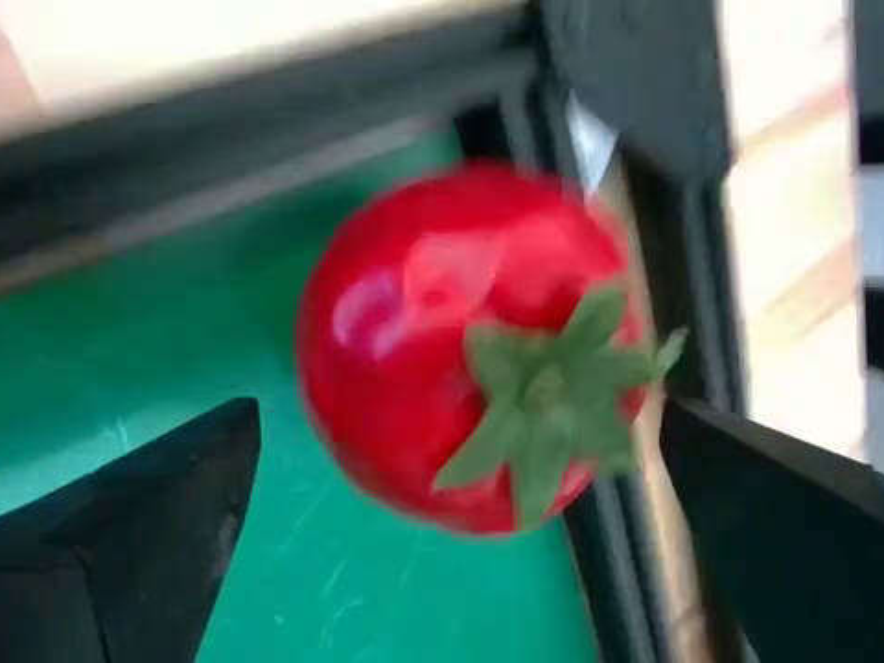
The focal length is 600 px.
Looking at the picture, what's the actual width of the tomato at (477, 258)? Answer in cm. Format: JSON
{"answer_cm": 6.1}
How far into the scene is the tomato at (477, 258), counting from the camera? Answer in cm. Format: JSON
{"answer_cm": 10.4}
